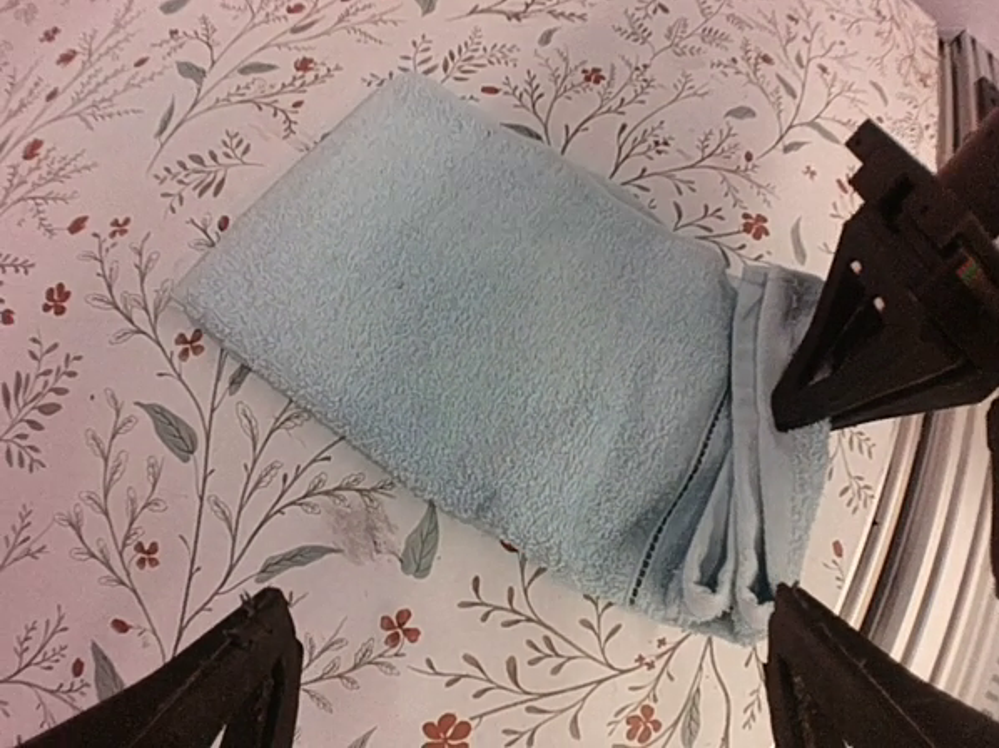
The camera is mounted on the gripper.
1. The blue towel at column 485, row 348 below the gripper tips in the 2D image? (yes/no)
No.
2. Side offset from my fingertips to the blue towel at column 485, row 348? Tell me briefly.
It's 18 mm to the left.
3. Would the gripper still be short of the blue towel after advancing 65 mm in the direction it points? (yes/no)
Yes
